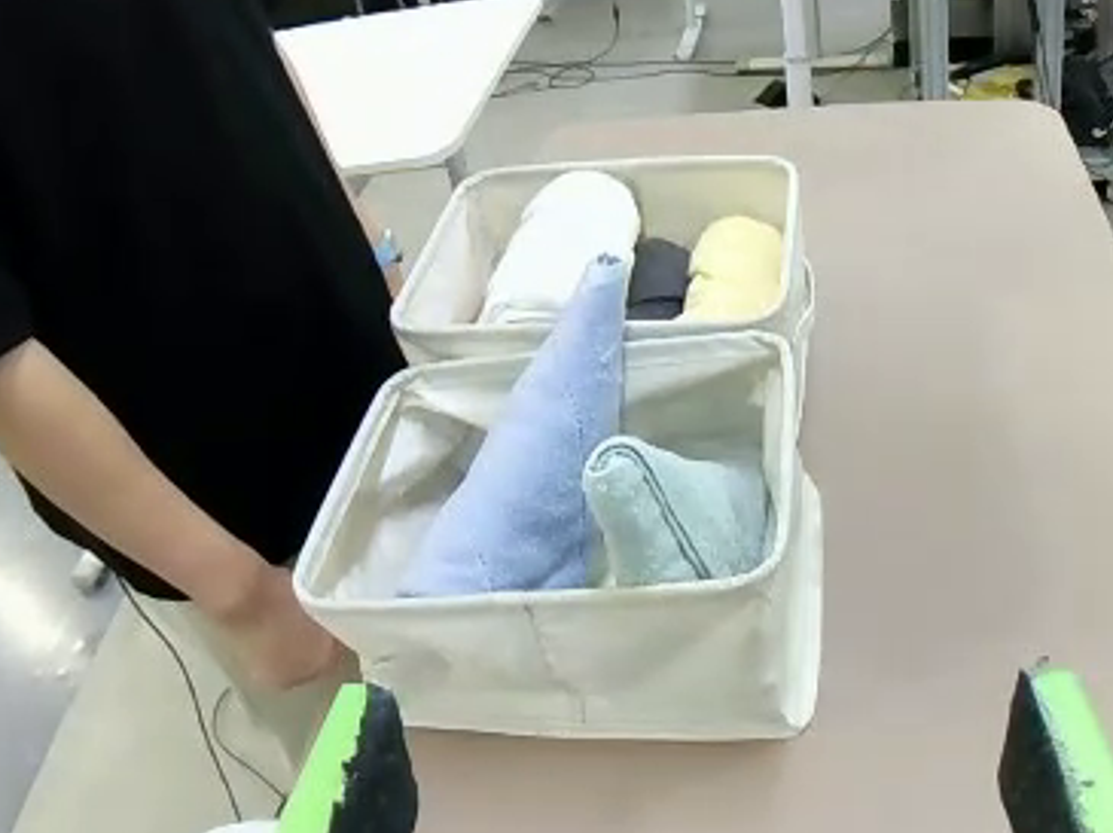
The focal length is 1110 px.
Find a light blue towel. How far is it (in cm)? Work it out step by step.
Location: (678, 517)
Endpoints: (675, 456), (675, 581)
Size in the image = 581 − 456 = 125 px
True size ≈ 6.4 cm
Distance from the camera = focal length × true size / size in the image = 1110 × 6.4 / 125 = 56.8 cm
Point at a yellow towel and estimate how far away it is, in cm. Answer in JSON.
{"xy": [739, 254], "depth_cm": 84.5}
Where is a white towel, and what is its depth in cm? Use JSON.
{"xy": [583, 218], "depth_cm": 83.2}
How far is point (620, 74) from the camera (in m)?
3.556
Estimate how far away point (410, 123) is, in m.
1.376
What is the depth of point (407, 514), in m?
0.755
